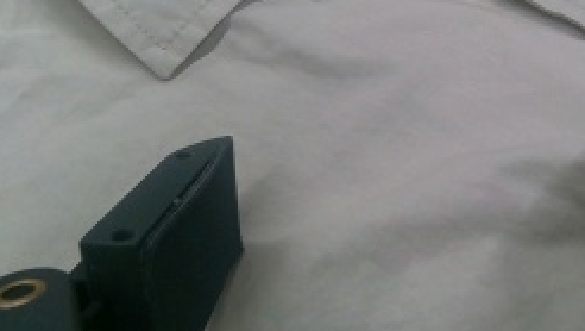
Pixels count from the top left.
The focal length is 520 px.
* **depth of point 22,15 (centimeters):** 14
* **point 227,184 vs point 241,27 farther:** point 241,27
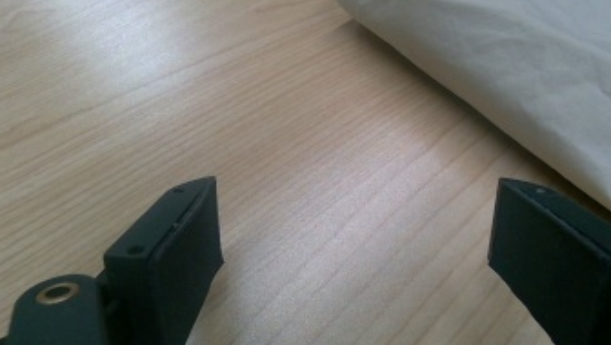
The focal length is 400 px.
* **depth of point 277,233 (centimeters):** 12
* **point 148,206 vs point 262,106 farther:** point 262,106
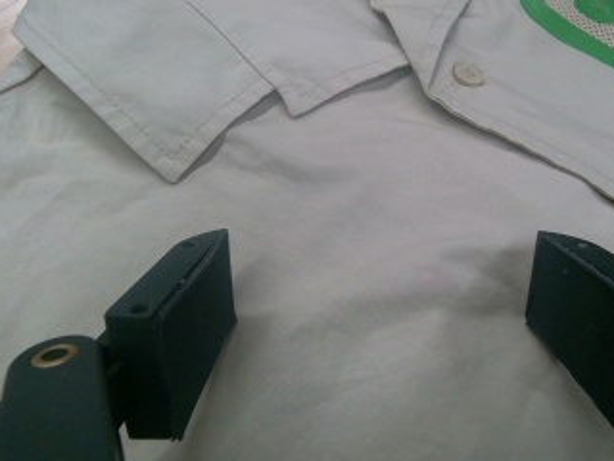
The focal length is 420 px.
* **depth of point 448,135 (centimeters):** 12
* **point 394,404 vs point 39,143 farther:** point 39,143
